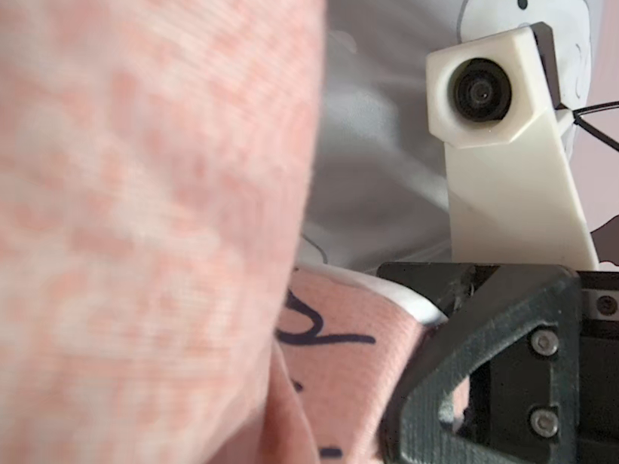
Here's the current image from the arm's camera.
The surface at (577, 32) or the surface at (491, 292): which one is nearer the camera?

the surface at (491, 292)

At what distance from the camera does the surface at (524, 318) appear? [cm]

13.5 cm

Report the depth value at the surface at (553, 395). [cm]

14.1 cm

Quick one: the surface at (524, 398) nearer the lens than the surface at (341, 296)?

no

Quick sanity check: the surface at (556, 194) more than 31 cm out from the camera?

no

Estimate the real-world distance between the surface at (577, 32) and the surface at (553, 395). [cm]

18.7 cm

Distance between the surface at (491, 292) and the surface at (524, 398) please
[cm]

3.0 cm

